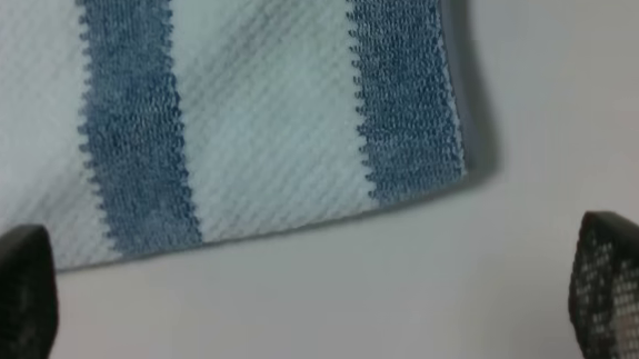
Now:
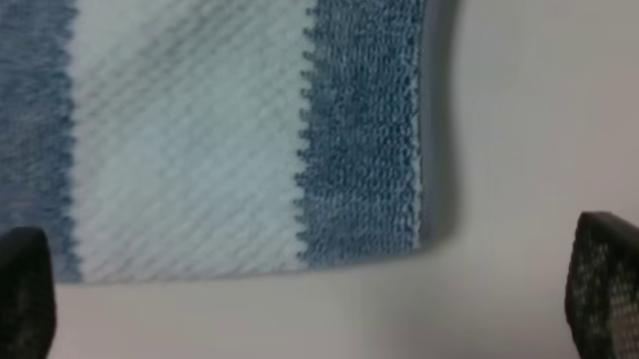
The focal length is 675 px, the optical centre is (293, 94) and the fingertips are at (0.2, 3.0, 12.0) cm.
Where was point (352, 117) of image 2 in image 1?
[395, 76]
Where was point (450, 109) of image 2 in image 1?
[477, 65]
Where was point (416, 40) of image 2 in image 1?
[436, 8]
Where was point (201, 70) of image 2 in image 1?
[272, 57]
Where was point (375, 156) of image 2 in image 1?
[417, 102]
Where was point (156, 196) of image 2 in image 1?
[250, 161]
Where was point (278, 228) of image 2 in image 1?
[350, 173]
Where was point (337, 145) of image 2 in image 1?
[386, 99]
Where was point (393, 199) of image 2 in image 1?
[438, 133]
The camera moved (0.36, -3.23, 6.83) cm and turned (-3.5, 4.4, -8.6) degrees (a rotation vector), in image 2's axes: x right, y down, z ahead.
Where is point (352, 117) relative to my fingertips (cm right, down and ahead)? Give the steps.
Same point in image 1: (395, 76)
Lens distortion: small
Without the rotation = (395, 76) rotated by (3.5, -4.4, 8.6) degrees = (347, 47)
Disparity in y = 47 - 117 = -70 px
Pixels from centre = 47 - 94 = -47 px
Depth = (focal length × move down - pixels from centre × move ahead) / disparity = (675 × (-3.23) - (-47) × 6.83) / (-70) = (-2180.25 - (-321.01)) / (-70) = -1859.24 / (-70) = 26.6 cm
Right of the camera = (x - centre x) × depth / focal length = (352 - 293) × 26.6 / 675 = 2.3 cm
Down from the camera = (y - centre y) × depth / focal length = (117 - 94) × 26.6 / 675 = 0.9 cm
Offset = (right, down, depth) - fingertips = (2.3, 0.9, 26.6) - (0.2, 3.0, 12.0) = (2.1, -2.1, 14.6) cm
Between the fingers? no
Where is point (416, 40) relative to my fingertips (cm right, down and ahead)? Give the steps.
Same point in image 1: (436, 8)
Lens distortion: small
Without the rotation = (436, 8) rotated by (3.5, -4.4, 8.6) degrees = (398, -14)
Disparity in y = -14 - 40 = -54 px
Pixels from centre = -14 - 94 = -108 px
Depth = (focal length × move down - pixels from centre × move ahead) / disparity = (675 × (-3.23) - (-108) × 6.83) / (-54) = (-2180.25 - (-737.64)) / (-54) = -1442.61 / (-54) = 26.7 cm
Right of the camera = (x - centre x) × depth / focal length = (416 - 293) × 26.7 / 675 = 4.9 cm
Down from the camera = (y - centre y) × depth / focal length = (40 - 94) × 26.7 / 675 = -2.1 cm
Offset = (right, down, depth) - fingertips = (4.9, -2.1, 26.7) - (0.2, 3.0, 12.0) = (4.7, -5.1, 14.7) cm
Between the fingers? no
